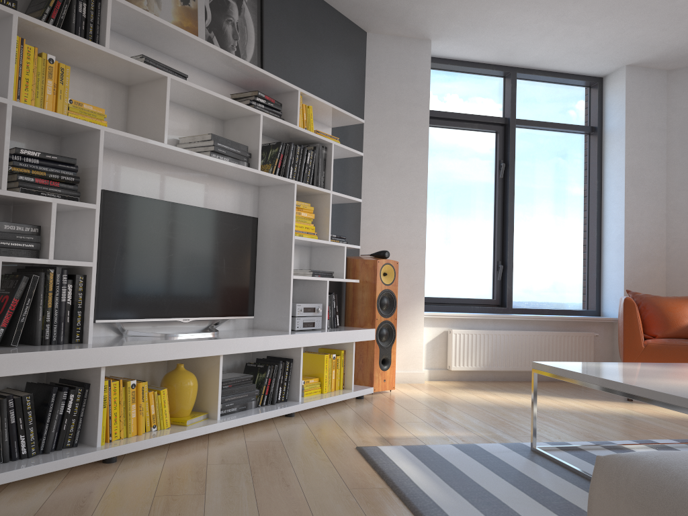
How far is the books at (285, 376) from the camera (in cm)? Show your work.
Opposite edges: (284, 357), (278, 402)
Actual size: about 28.1 cm
Size in the image = sqrt((284 - 278)^2 + (402 - 357)^2) = 45 px
Focal length: about 600 px
Distance from the camera = focal length * actual size / size in the image = 600 * 28.1 / 45 = 374.7 cm
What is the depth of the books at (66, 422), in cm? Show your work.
Opposite edges: (73, 386), (59, 450)
Actual size: about 26.9 cm
Size in the image = sqrt((73 - 59)^2 + (450 - 386)^2) = 66 px
Distance from the camera = focal length * actual size / size in the image = 600 * 26.9 / 66 = 244.5 cm
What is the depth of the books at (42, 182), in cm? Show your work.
Opposite edges: (7, 177), (77, 185)
Actual size: about 29.6 cm
Size in the image = sqrt((77 - 7)^2 + (185 - 177)^2) = 70 px
Distance from the camera = focal length * actual size / size in the image = 600 * 29.6 / 70 = 253.7 cm
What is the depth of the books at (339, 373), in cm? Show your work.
Opposite edges: (336, 349), (336, 389)
Actual size: about 28.9 cm
Size in the image = 389 - 349 = 40 px
Distance from the camera = focal length * actual size / size in the image = 600 * 28.9 / 40 = 433.5 cm
